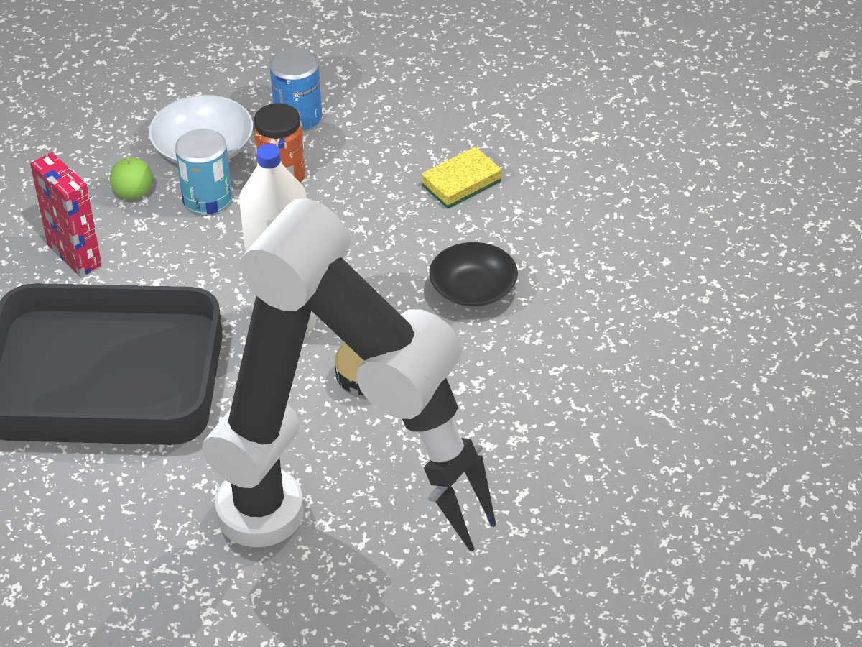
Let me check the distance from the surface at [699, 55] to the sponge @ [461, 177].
1.6 feet.
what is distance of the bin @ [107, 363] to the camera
8.9 feet.
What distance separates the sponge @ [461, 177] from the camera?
9.7 feet.
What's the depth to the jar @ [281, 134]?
9.5 feet.
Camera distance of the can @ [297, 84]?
9.8 feet.
